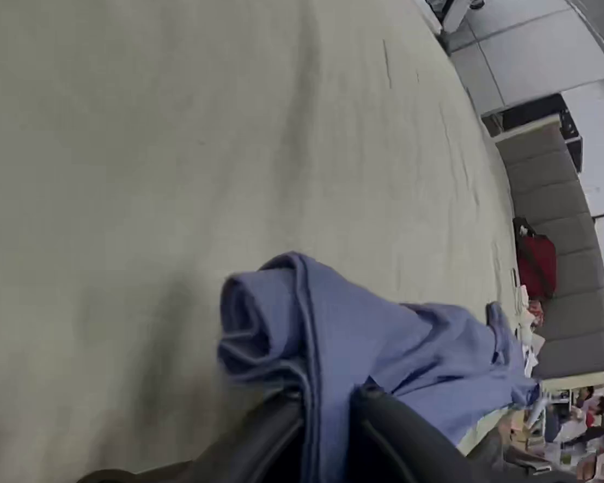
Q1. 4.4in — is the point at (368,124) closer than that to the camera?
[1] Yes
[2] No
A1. [2]

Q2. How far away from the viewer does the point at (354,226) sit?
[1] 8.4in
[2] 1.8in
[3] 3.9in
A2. [1]

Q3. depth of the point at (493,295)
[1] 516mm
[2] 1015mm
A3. [1]

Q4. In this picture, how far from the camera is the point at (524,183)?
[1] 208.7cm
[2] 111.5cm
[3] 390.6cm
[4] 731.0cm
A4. [2]

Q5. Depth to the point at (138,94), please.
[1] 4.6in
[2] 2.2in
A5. [1]

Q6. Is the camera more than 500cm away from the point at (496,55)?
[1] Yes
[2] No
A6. [2]

